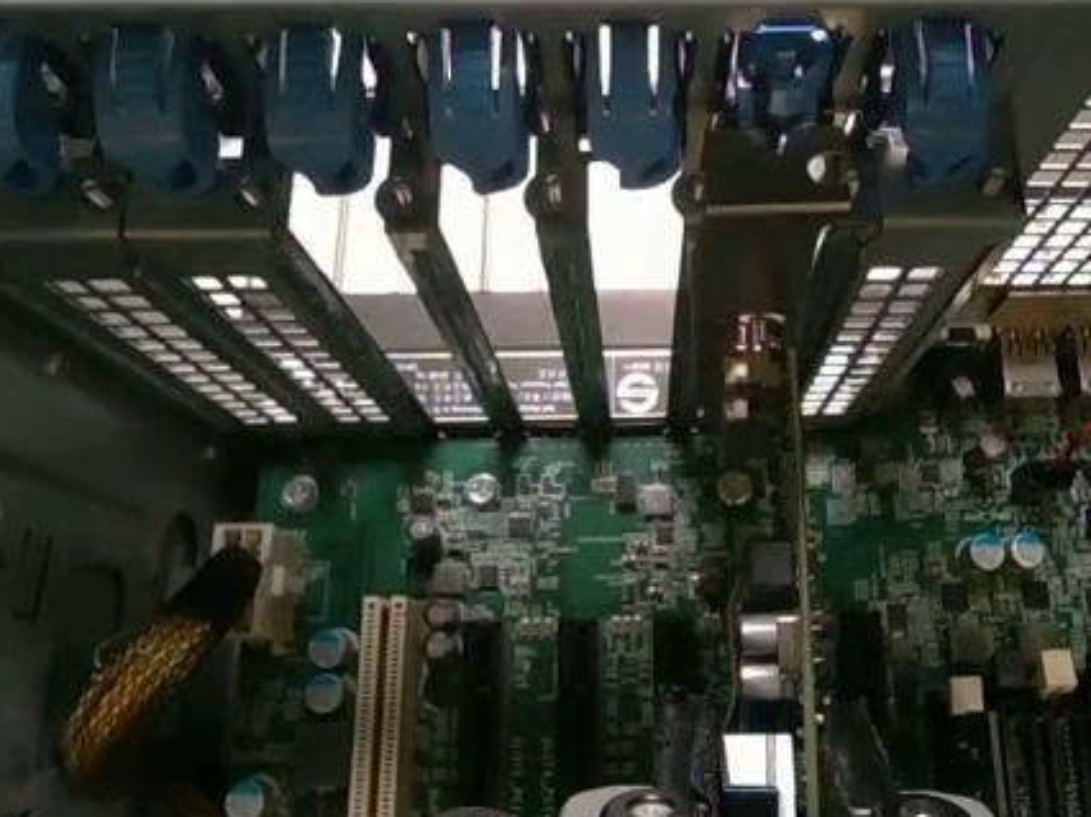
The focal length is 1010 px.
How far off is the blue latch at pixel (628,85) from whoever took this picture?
13 centimetres
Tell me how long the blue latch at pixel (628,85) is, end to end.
2 centimetres
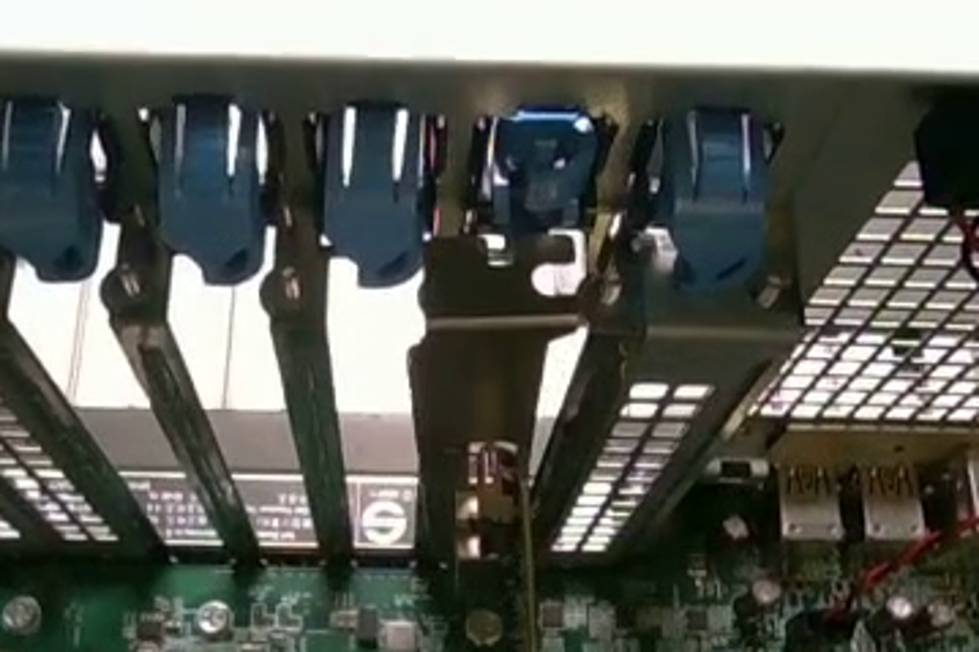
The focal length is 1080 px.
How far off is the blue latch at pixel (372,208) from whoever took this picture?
13 centimetres
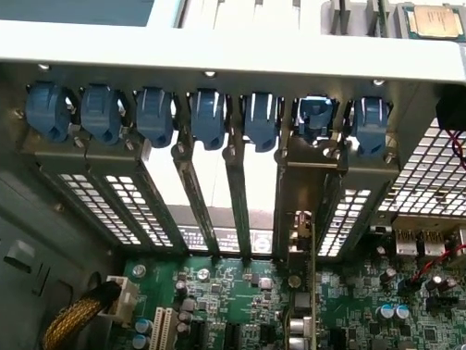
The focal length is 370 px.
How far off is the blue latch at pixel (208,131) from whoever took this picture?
13 centimetres
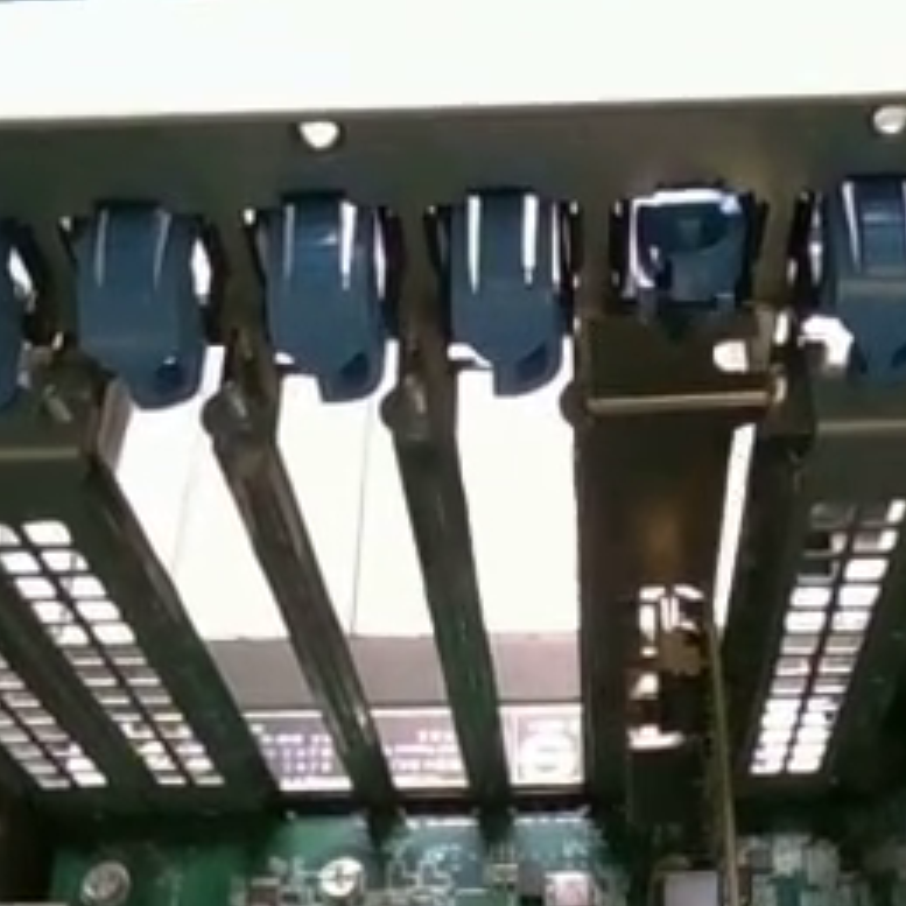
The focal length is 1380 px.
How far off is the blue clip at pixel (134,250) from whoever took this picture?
15 centimetres
